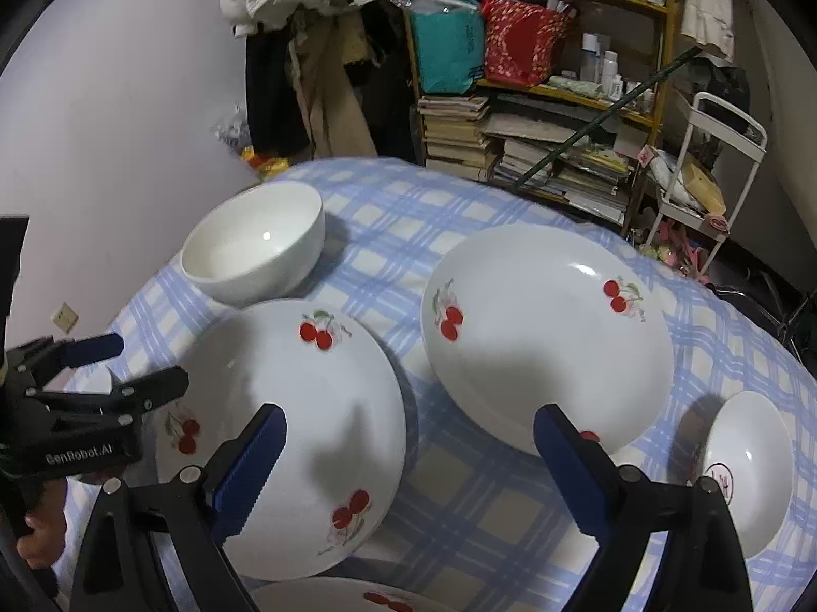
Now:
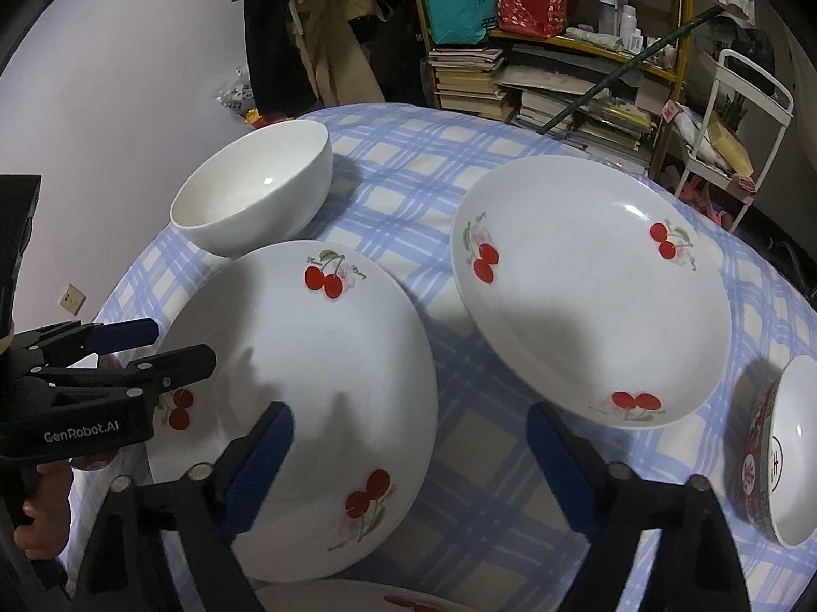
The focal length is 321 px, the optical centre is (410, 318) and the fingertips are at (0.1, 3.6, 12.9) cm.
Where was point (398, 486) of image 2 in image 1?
[374, 503]
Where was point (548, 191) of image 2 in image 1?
[511, 257]
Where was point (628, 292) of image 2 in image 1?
[578, 344]
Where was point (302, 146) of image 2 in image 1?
[299, 211]
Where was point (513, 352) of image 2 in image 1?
[469, 398]
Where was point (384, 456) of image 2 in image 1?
[363, 479]
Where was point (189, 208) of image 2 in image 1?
[198, 259]
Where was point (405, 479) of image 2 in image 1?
[379, 498]
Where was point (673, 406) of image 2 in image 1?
[611, 441]
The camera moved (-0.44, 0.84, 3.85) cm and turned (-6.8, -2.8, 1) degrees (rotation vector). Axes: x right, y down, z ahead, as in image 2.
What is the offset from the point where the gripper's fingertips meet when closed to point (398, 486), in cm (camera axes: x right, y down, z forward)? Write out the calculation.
Match in image 1: (374, 503)
Lens distortion: too large to triangulate
Depth by eye ≈ 11.9 cm
Right of the camera ≈ -0.5 cm
Down from the camera ≈ 7.0 cm
Offset = (right, down, depth) − fingertips = (-0.5, 7.0, 11.9) − (0.1, 3.6, 12.9) = (-0.6, 3.4, -1.0) cm
Between the fingers? no
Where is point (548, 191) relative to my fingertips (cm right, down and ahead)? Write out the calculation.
Match in image 1: (511, 257)
Lens distortion: too large to triangulate
Depth by eye ≈ 19.5 cm
Right of the camera ≈ 9.6 cm
Down from the camera ≈ -8.8 cm
Offset = (right, down, depth) − fingertips = (9.6, -8.8, 19.5) − (0.1, 3.6, 12.9) = (9.5, -12.4, 6.6) cm
Between the fingers? no
